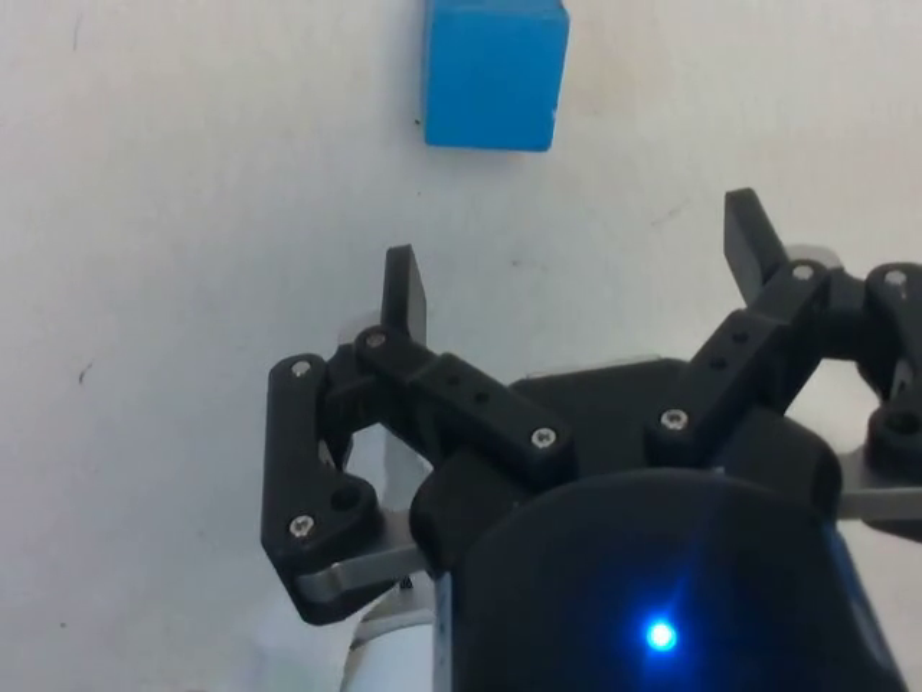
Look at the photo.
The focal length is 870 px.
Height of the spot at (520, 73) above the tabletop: 2 inches.
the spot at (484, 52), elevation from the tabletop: 2 inches.
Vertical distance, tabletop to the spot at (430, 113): 2 inches.
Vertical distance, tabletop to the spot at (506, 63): 2 inches.
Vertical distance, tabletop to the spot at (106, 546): 0 inches.
